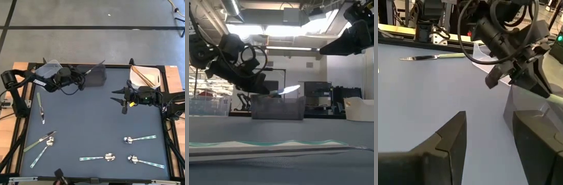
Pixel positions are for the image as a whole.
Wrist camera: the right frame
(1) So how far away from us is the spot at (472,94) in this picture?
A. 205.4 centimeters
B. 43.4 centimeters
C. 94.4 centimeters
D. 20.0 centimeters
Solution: B
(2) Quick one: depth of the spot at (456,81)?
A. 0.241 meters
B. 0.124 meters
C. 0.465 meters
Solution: C
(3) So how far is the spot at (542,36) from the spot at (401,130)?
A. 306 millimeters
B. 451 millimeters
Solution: A
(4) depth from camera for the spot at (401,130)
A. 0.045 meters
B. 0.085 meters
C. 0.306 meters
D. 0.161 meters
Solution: C
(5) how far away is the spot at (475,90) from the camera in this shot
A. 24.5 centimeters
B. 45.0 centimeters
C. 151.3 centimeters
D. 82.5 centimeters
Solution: B
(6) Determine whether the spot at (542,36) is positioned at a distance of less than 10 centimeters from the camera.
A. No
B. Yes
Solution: A
